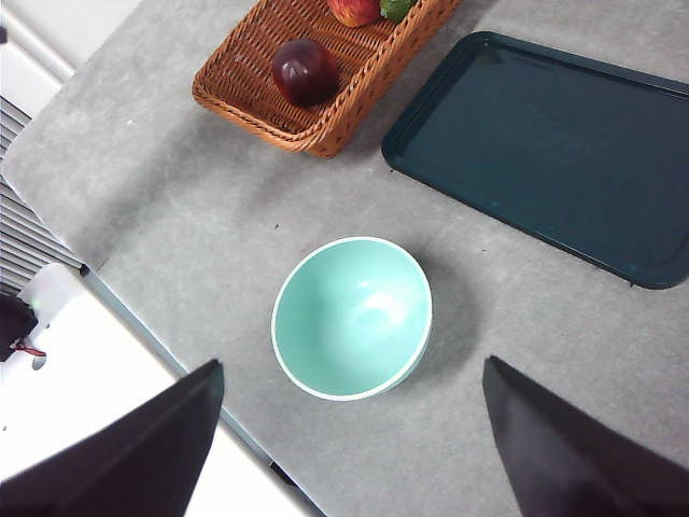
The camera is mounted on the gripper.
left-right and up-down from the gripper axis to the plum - Left: 0.047 m, then up: 0.071 m.
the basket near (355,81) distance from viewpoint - 0.422 m.
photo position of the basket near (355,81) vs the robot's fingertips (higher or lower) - Higher.
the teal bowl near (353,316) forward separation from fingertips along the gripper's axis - 0.243 m.
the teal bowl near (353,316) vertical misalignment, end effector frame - Down: 0.114 m.
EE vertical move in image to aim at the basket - Up.
